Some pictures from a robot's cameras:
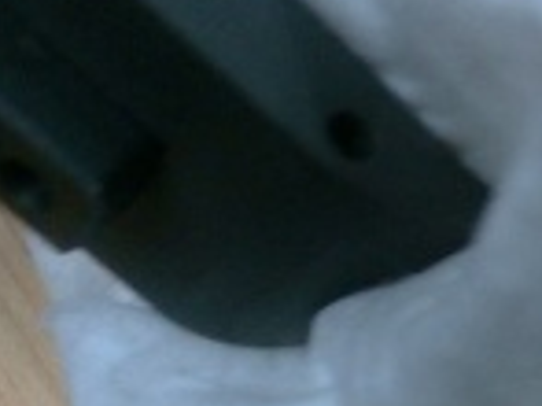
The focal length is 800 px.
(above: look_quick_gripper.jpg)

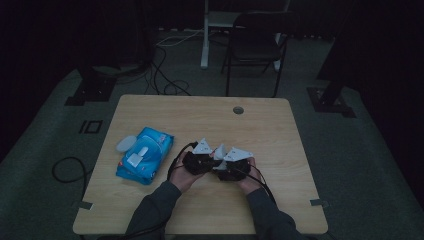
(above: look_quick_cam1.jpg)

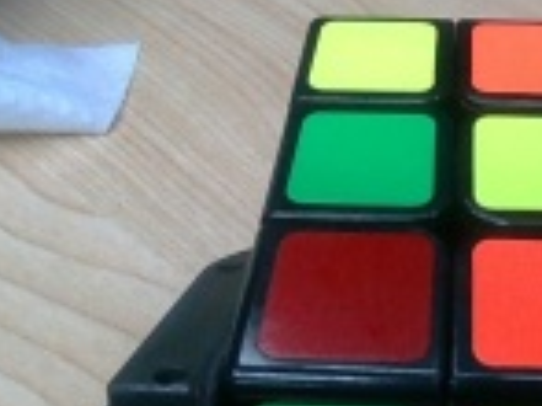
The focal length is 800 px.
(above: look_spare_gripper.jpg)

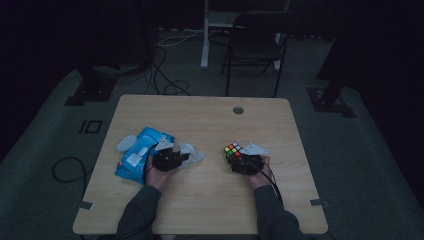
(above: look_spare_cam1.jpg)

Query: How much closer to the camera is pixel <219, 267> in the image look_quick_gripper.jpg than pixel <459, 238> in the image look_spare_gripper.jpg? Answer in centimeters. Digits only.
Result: 2.5
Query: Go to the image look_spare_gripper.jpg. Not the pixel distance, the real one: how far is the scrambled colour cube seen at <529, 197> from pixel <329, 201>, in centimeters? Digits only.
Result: 1.7
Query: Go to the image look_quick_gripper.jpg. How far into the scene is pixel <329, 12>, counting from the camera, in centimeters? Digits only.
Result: 3.7
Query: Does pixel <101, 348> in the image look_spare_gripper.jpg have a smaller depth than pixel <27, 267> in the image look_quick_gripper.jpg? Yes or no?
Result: yes
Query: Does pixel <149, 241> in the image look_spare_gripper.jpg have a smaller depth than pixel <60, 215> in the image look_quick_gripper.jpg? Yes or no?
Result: no
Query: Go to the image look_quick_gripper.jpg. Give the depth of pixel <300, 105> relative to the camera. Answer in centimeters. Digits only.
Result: 3.5
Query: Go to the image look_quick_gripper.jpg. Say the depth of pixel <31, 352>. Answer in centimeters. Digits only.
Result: 15.8
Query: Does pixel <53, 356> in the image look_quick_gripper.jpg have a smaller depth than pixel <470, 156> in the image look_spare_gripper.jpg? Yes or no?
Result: no
